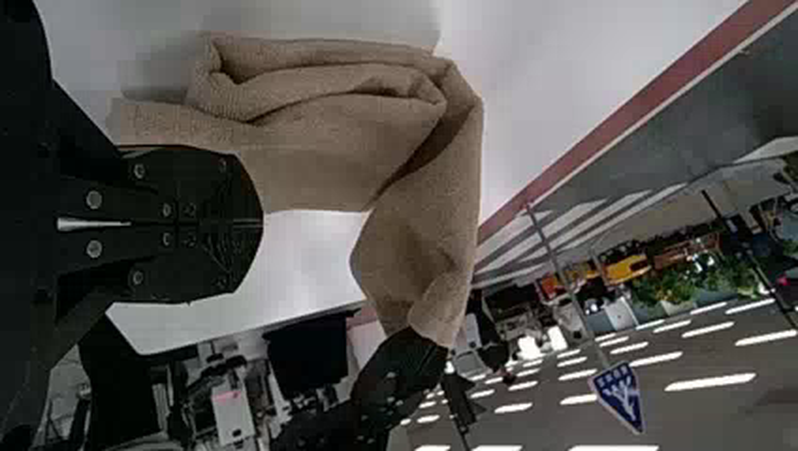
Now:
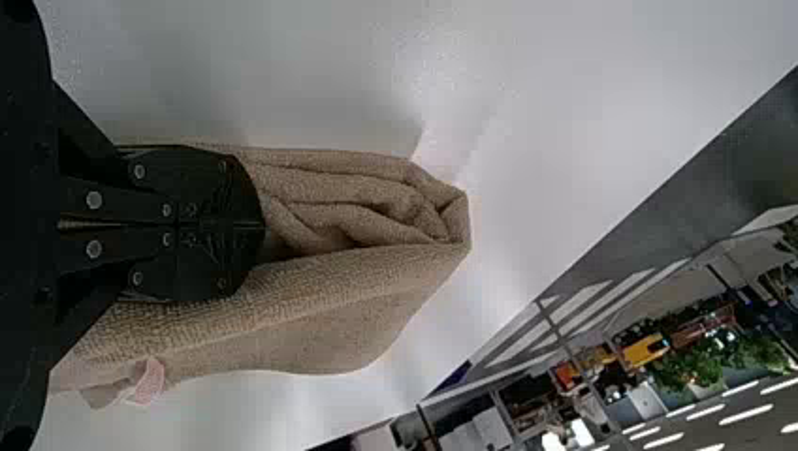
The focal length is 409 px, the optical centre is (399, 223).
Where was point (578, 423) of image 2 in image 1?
[555, 330]
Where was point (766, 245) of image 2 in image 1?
[766, 175]
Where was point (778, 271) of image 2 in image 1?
[771, 203]
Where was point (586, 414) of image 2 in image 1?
[563, 322]
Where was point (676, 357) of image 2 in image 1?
[655, 277]
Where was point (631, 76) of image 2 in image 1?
out of view
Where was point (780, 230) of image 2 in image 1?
[783, 160]
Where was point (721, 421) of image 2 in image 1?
[684, 334]
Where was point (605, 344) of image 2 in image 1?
[590, 261]
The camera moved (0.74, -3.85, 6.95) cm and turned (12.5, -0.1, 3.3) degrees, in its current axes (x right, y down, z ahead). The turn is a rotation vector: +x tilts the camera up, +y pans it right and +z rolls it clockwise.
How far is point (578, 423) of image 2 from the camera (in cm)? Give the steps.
Match in image 1: (555, 330)
Lens distortion: small
With the camera's turn undone = (555, 330) rotated by (-12.5, 0.1, -3.3) degrees = (578, 422)
Parallax in y = 422 − 423 = -1 px, too small to triangulate
Depth by eye ≈ 788.1 cm
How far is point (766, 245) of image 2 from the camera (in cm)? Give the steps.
Match in image 1: (766, 175)
Lens distortion: small
With the camera's turn undone = (766, 175) rotated by (-12.5, 0.1, -3.3) degrees = (764, 244)
Parallax in x = 764 − 766 = -2 px, too small to triangulate
Depth by eye ≈ 662.3 cm
